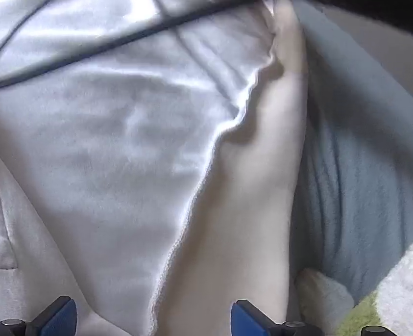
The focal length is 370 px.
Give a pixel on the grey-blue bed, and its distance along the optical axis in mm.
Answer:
(363, 171), 449 mm

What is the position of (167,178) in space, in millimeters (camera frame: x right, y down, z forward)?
(-27, 7, 254)

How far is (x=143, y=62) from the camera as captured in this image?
0.307 m

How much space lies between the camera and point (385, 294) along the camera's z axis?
251 millimetres

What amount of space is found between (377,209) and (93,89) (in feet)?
1.180

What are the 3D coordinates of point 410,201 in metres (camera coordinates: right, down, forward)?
(0.291, 0.036, 0.461)

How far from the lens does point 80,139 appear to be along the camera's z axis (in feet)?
0.757

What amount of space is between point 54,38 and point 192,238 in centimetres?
19.2

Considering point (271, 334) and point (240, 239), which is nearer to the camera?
point (271, 334)

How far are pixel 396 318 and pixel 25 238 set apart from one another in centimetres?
25.0

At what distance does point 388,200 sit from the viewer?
442mm

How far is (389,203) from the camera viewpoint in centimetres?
44.0

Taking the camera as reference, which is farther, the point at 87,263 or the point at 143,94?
the point at 143,94

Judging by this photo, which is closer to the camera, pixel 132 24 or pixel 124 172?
pixel 124 172

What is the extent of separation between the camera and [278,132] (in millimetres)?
359

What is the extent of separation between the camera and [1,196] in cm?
16.0

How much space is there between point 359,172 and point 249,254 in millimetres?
251

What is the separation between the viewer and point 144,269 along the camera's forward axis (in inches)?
8.16
